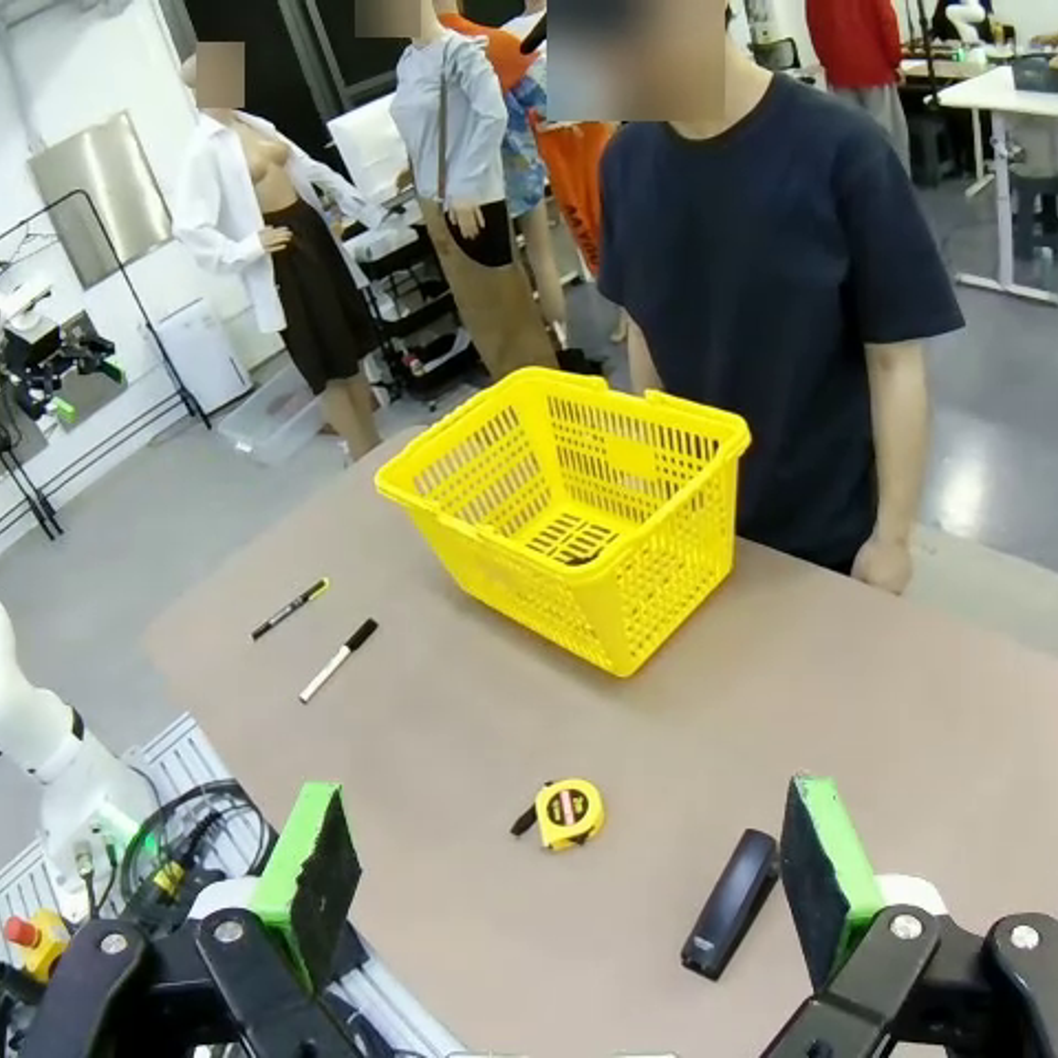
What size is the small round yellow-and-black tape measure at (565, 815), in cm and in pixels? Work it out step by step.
Real span: about 6.9 cm
Edge pixels: (543, 843), (592, 784)
Apparent span = sqrt((592 - 543)^2 + (843 - 784)^2) = 77 px
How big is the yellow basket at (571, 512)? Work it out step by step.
Real span: about 31.7 cm
Edge pixels: (478, 600), (679, 399)
Apparent span = sqrt((679 - 478)^2 + (600 - 399)^2) = 284 px
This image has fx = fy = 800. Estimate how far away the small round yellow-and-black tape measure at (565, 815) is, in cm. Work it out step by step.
Depth = focal length * real span / apparent span = 800 * 6.9 / 77 = 71.7 cm
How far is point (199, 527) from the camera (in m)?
3.194
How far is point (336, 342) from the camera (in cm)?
244.6
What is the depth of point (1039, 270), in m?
3.054
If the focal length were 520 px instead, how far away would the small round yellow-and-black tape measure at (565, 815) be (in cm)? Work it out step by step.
Depth = focal length * real span / apparent span = 520 * 6.9 / 77 = 46.6 cm
